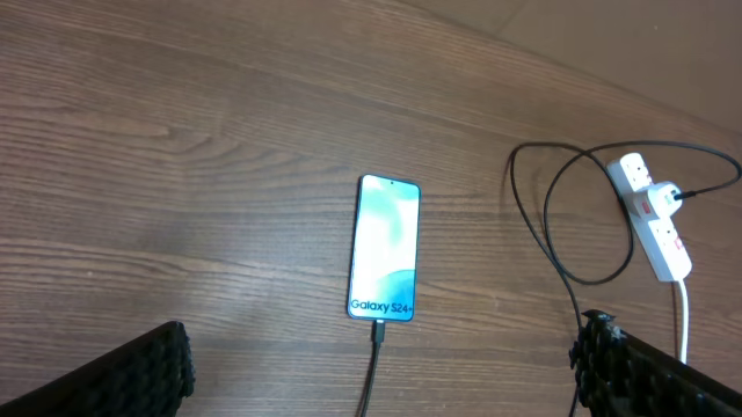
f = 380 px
- How close are the fingertips to the phone at (387, 212), distance-wise?
- about 13.2 inches
